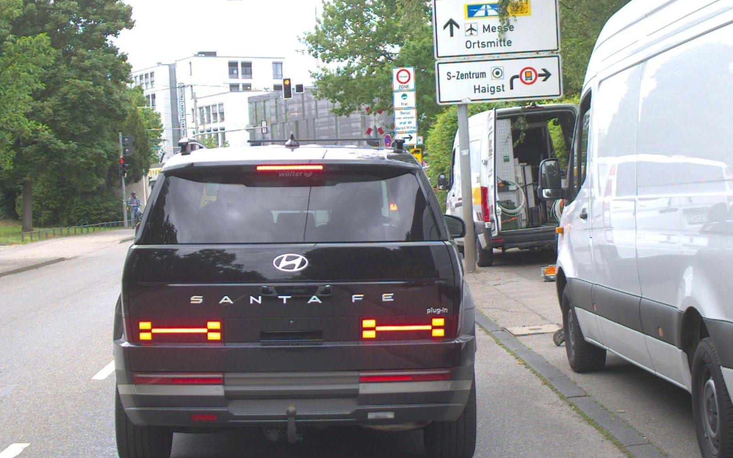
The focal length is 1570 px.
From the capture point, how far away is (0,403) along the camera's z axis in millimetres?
11067

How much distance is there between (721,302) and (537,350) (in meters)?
6.68

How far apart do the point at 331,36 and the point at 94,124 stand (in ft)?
35.0

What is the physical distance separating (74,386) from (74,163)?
52.3 meters

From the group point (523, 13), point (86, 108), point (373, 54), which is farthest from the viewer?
point (373, 54)

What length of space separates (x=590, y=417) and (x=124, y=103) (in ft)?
173

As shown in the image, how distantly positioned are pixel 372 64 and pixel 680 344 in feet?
184

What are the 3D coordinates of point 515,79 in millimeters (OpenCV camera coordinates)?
(2379, -2368, 25064)

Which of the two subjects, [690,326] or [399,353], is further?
[690,326]

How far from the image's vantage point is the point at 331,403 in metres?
7.43

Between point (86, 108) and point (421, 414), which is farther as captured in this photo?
point (86, 108)

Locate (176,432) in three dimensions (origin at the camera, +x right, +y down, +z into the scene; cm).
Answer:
(-92, 98, 760)

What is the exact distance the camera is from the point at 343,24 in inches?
2529

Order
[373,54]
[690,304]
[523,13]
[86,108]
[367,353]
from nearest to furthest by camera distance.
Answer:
[367,353] → [690,304] → [523,13] → [86,108] → [373,54]

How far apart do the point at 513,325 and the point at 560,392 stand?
5051 mm

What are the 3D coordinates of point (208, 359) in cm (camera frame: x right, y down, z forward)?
(-75, 62, 745)

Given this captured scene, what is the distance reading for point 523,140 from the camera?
2553 centimetres

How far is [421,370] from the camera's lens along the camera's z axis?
747 centimetres

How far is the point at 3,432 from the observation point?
969cm

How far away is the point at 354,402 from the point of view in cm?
754

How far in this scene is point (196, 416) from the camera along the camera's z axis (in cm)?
742

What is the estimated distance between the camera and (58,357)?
13.9m

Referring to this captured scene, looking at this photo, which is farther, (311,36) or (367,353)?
(311,36)
